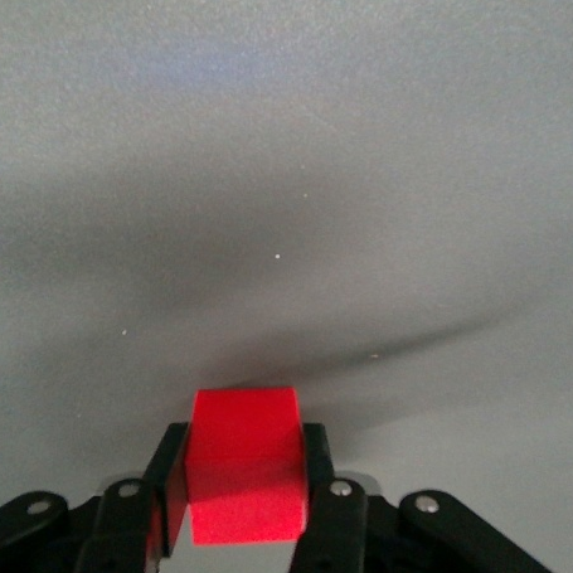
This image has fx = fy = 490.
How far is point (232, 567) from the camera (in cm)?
19.9
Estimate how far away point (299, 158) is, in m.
0.142
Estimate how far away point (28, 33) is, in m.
0.124
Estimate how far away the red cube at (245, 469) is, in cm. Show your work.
Physical size: about 4.7 cm
Edge pixels: (241, 389), (250, 543)
Size in the image = sqrt((250 - 241)^2 + (543 - 389)^2) = 154 px
Distance = focal length * physical size / size in the image = 490 * 4.7 / 154 = 15.0 cm
